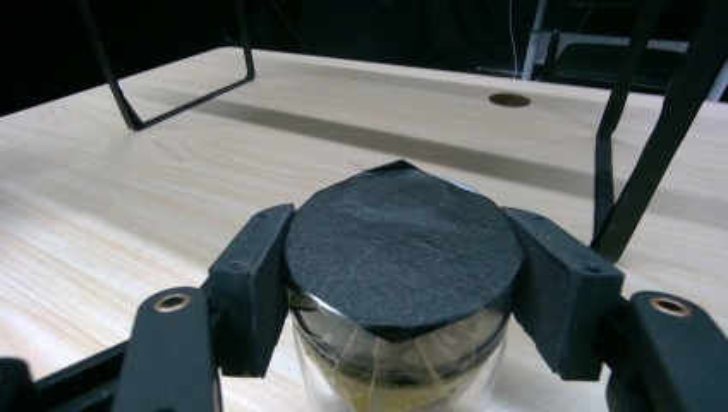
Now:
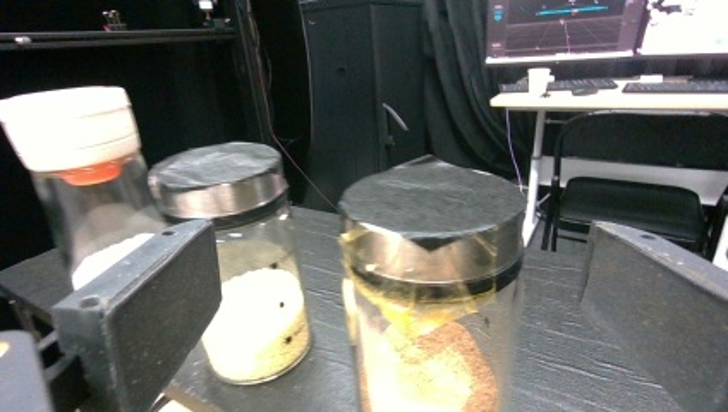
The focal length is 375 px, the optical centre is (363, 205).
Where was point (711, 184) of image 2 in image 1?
hidden
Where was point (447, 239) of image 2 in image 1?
moved
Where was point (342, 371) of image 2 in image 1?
out of view
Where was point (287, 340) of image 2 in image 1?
out of view
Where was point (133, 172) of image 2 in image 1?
out of view
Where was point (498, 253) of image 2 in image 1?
on the gripper
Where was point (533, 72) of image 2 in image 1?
out of view
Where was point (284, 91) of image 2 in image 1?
out of view
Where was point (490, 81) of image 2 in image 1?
out of view
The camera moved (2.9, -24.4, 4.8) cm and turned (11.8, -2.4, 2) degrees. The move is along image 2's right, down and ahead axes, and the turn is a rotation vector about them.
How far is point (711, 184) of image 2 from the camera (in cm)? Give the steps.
Same point in image 1: hidden, so can't triangulate
Depth ≈ 139.5 cm
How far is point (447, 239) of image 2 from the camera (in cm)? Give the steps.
Same point in image 1: it moved, so can't triangulate
Depth ≈ 8.9 cm
